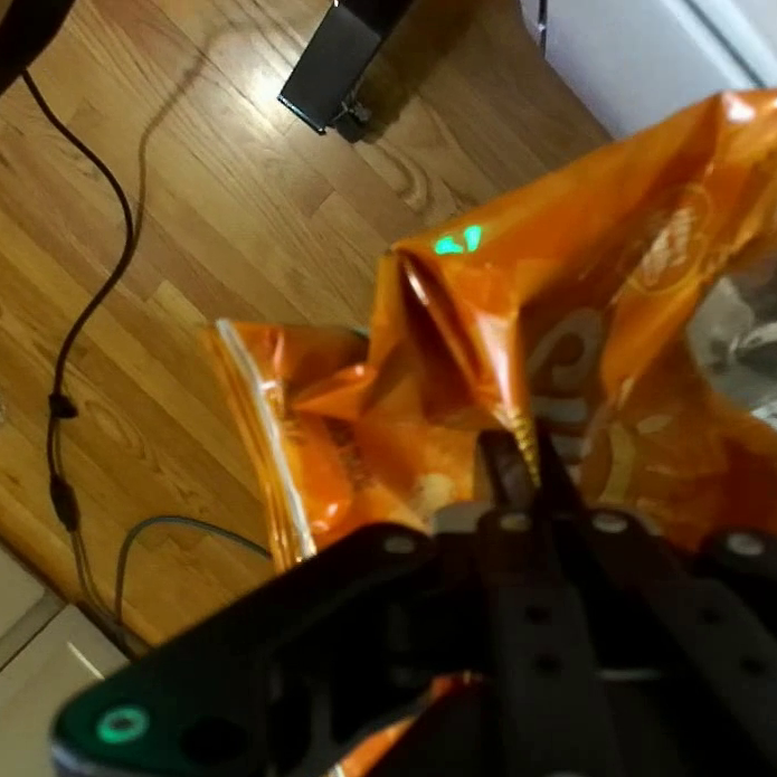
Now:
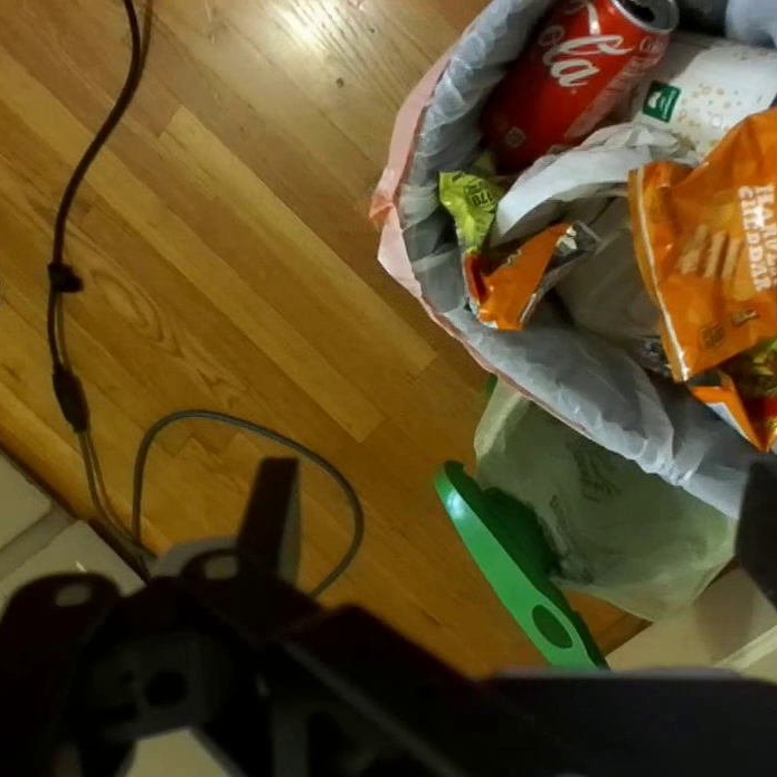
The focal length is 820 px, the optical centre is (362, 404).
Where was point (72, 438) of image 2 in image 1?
[64, 535]
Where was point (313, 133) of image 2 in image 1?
[273, 308]
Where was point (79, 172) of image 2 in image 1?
[78, 324]
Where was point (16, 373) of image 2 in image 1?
[17, 481]
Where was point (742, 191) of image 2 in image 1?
hidden
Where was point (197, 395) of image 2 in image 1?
[173, 503]
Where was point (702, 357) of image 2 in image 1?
hidden
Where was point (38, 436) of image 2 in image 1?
[34, 531]
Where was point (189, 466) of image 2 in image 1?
[165, 560]
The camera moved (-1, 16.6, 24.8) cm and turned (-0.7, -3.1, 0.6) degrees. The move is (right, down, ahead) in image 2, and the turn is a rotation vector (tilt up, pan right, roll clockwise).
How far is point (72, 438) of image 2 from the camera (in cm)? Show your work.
Same point in image 1: (64, 535)
Lens distortion: small
Corrected for the turn = (64, 535) rotated by (0.7, 3.1, -0.6) degrees = (115, 525)
Shift in y = 525 - 438 = 87 px
Pixels from centre = 525 - 404 = 121 px
Depth = (focal length * move down - pixels from centre * move ahead) / shift = (820 * 16.6 - 121 * 24.8) / 87 = (13612 - 3000.8) / 87 = 10611.2 / 87 = 122.0 cm
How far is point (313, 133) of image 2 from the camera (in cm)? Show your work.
Same point in image 1: (273, 308)
Lens distortion: small
Corrected for the turn = (273, 308) rotated by (0.7, 3.1, -0.6) degrees = (317, 299)
Shift in y = 299 - 133 = 166 px
Pixels from centre = 299 - 404 = -105 px
Depth = (focal length * move down - pixels from centre * move ahead) / shift = (820 * 16.6 - (-105) * 24.8) / 166 = (13612 - (-2604)) / 166 = 16216 / 166 = 97.7 cm
